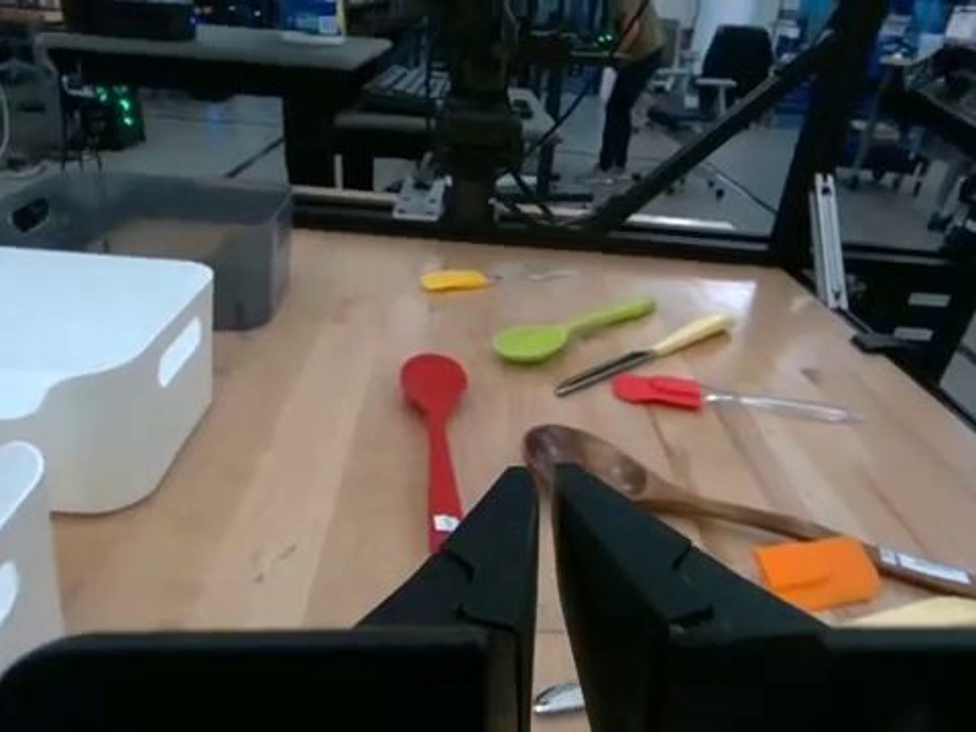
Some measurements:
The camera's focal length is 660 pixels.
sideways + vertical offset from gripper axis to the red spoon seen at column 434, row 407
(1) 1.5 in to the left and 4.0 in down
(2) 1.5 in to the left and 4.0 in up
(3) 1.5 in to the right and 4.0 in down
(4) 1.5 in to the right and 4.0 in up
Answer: (1) 1.5 in to the left and 4.0 in down
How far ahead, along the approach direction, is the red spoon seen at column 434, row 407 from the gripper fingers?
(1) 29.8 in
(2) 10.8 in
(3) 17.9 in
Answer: (2) 10.8 in
